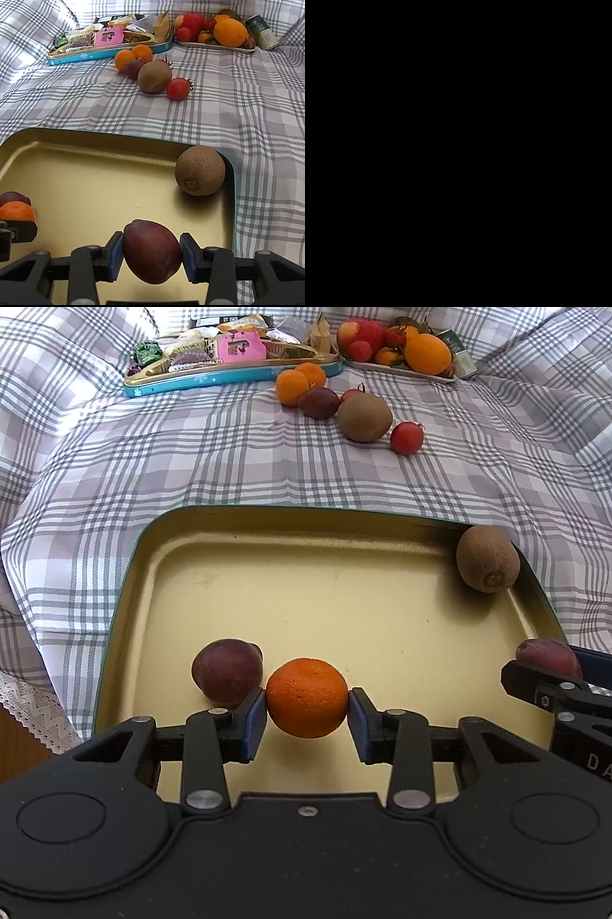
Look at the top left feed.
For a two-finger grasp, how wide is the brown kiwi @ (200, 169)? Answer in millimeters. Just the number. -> 54
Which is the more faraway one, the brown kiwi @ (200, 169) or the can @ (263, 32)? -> can
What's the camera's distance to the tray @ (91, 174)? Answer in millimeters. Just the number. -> 285
